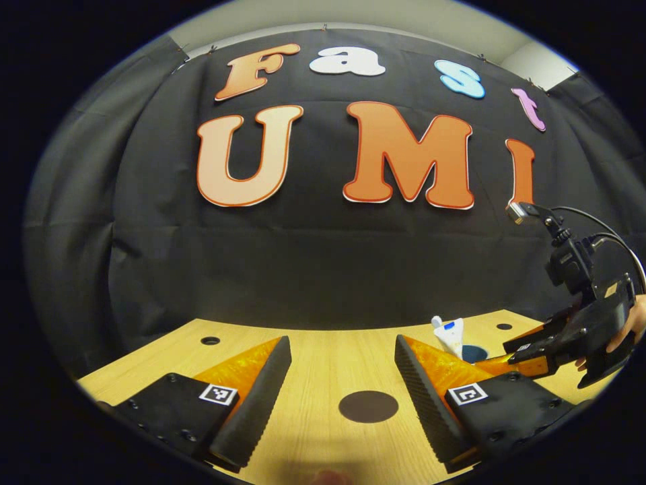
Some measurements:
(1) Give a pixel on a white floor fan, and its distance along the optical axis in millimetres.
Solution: no white floor fan in this image
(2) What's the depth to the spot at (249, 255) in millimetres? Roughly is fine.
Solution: 574 millimetres
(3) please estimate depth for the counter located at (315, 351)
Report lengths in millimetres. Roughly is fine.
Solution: 500 millimetres
